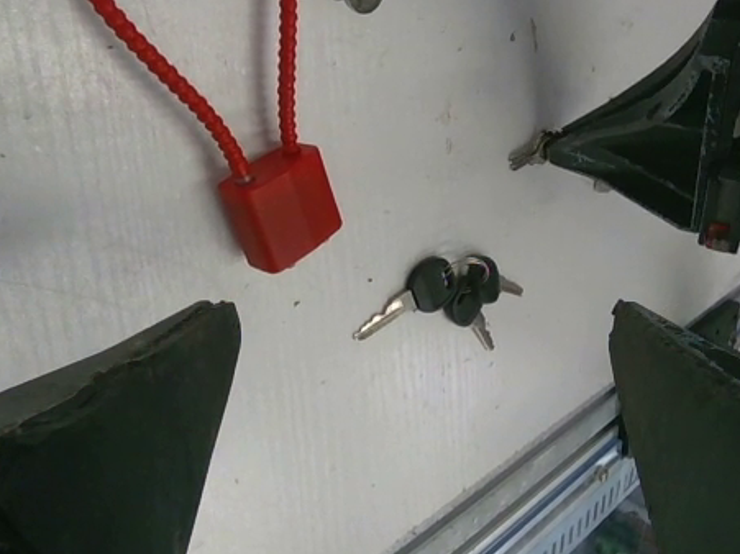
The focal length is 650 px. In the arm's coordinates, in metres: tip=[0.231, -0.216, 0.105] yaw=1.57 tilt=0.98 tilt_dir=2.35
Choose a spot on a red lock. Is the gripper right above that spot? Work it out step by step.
Red lock: pixel (281, 212)
Spot straight below the gripper: (246, 251)
Error right in the image ≈ 0.010 m
Error up in the image ≈ 0.012 m
Image right, in the arm's axes = (cos(yaw), sin(yaw)) = (cos(1.57), sin(1.57)) = (0.001, 1.000)
Image up, in the arm's axes = (-sin(yaw), cos(yaw)) = (-1.000, 0.001)
Move = error right · image right + error up · image up = 0.010 · (0.001, 1.000) + 0.012 · (-1.000, 0.001) = (-0.012, 0.010) m
New position = tip + move = (0.231, -0.216) + (-0.012, 0.010) = (0.219, -0.206) m
Distance to move = √((-0.012)² + 0.010²) = 0.016 m
Lined up (within 0.02 m)? 0.016 < 0.02, so yes
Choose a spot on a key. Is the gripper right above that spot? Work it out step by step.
Key: pixel (430, 282)
Spot straight below the gripper: (246, 251)
Error right in the image ≈ 0.092 m
Error up in the image ≈ -0.035 m
Image right, in the arm's axes = (cos(yaw), sin(yaw)) = (cos(1.57), sin(1.57)) = (0.001, 1.000)
Image up, in the arm's axes = (-sin(yaw), cos(yaw)) = (-1.000, 0.001)
Move = error right · image right + error up · image up = 0.092 · (0.001, 1.000) + (-0.035) · (-1.000, 0.001) = (0.035, 0.092) m
New position = tip + move = (0.231, -0.216) + (0.035, 0.092) = (0.266, -0.124) m
Distance to move = √(0.035² + 0.092²) = 0.098 m
Lined up (within 0.02 m)? 0.098 ≥ 0.02, so no
